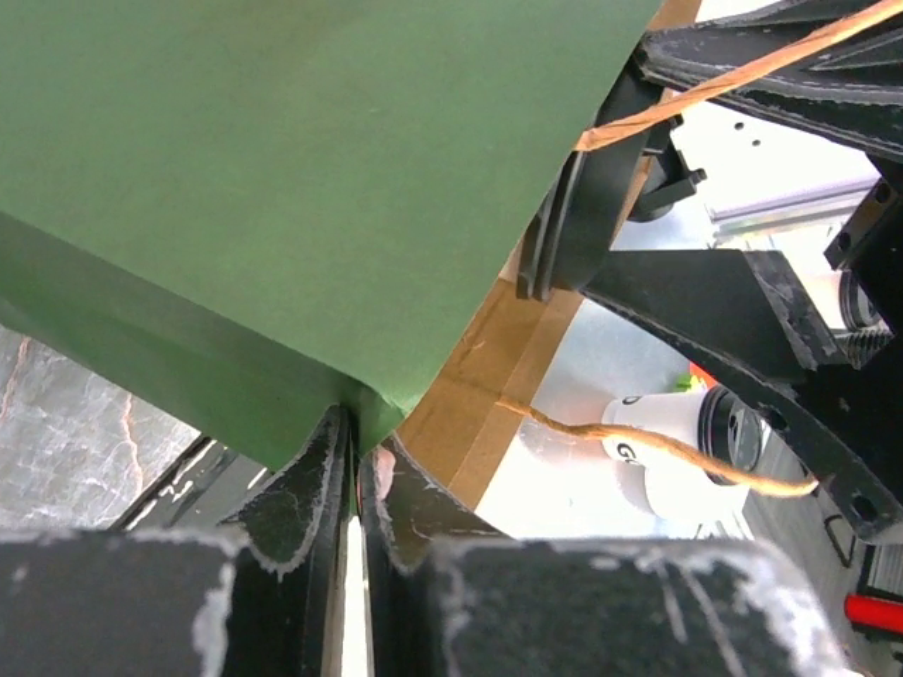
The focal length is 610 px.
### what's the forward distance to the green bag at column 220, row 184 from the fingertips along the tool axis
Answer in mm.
The green bag: 28 millimetres.

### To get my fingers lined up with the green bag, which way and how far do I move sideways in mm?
28 millimetres left, roughly.

